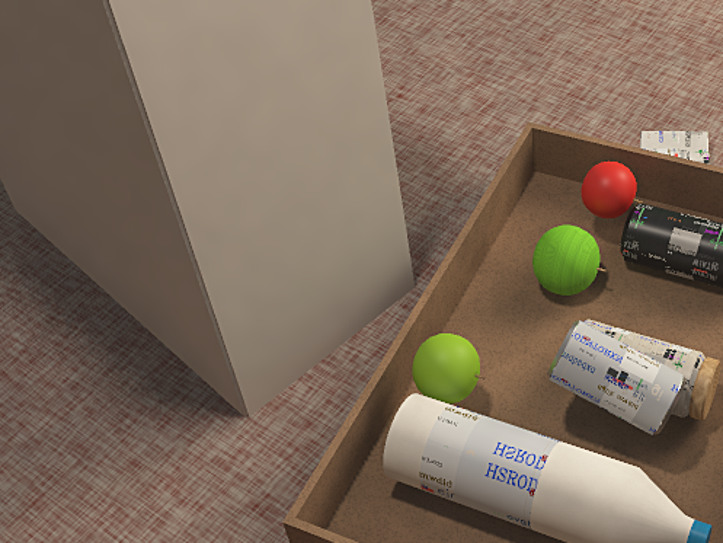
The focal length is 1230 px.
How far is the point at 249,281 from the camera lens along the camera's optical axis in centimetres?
122.3

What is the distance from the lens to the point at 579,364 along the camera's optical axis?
117.3 cm

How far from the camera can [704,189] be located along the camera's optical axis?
1417 millimetres

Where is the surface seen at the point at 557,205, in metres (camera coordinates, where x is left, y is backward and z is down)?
(-0.239, -1.485, -0.080)

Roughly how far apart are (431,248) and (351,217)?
21.2 cm

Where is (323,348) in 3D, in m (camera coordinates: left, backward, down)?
(0.042, -1.368, 0.085)

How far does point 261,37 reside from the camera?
1067 millimetres

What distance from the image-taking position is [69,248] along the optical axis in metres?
1.508

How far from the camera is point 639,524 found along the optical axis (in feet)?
3.624

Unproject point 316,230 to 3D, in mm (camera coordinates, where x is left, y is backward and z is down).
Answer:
(46, -1254, -42)

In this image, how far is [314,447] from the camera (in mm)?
1299

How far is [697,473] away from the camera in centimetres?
121.0

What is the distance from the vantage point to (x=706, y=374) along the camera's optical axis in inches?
47.58

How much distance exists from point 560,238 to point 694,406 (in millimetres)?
243
